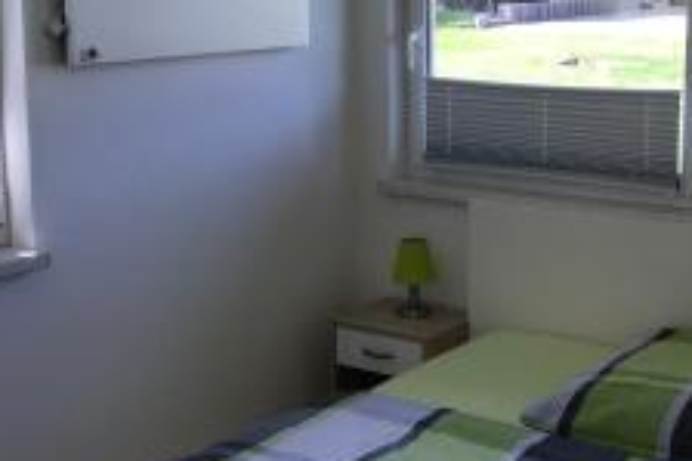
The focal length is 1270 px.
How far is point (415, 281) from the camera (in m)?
4.117
